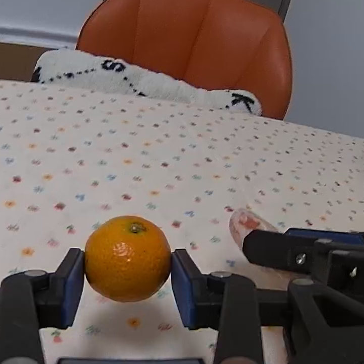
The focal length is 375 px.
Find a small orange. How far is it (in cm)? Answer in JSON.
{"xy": [129, 257], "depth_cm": 13.9}
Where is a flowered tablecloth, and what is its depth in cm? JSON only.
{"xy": [43, 160], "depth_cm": 31.8}
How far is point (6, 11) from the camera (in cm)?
148.0
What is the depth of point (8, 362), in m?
0.061
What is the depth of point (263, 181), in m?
0.371
